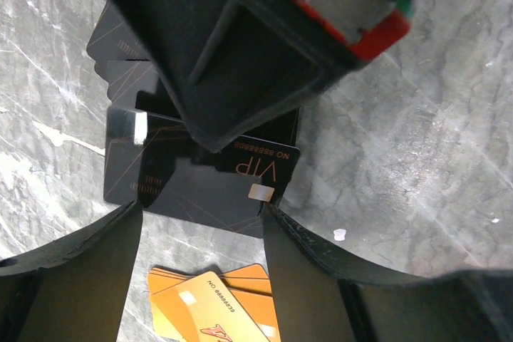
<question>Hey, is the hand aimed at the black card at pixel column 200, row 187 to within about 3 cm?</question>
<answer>Yep.</answer>
